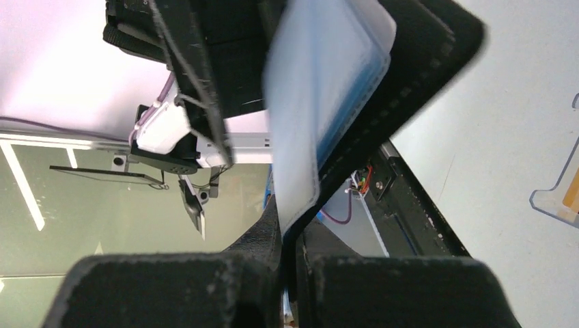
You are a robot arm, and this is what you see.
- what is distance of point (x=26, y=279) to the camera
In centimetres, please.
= 139.2
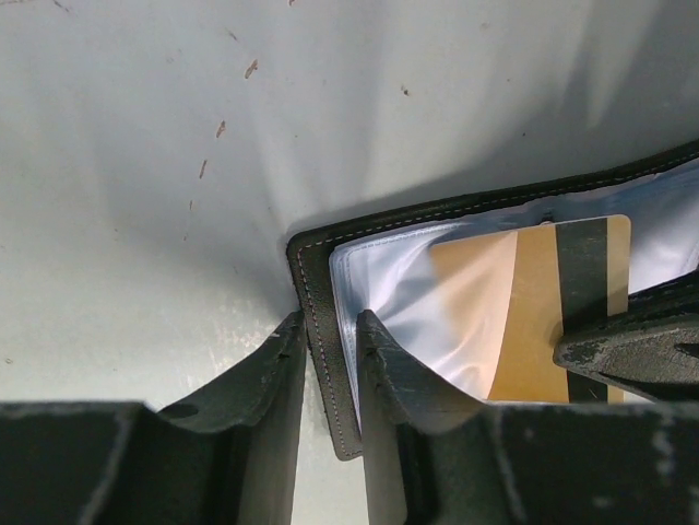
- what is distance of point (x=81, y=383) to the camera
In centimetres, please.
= 13.9
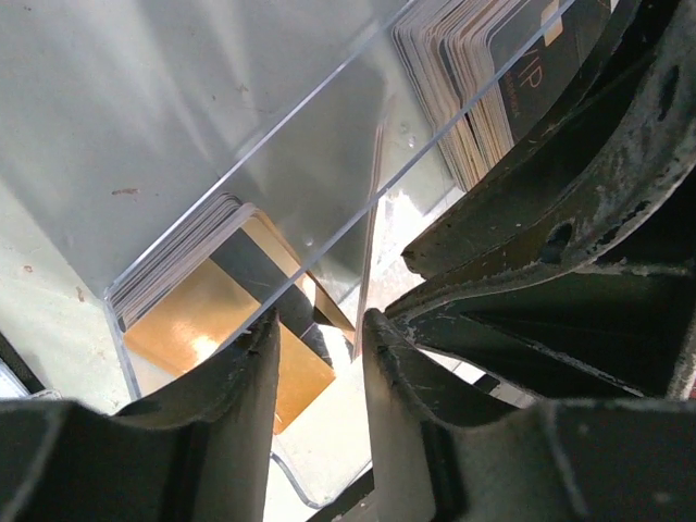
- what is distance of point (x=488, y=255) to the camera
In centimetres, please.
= 11.8
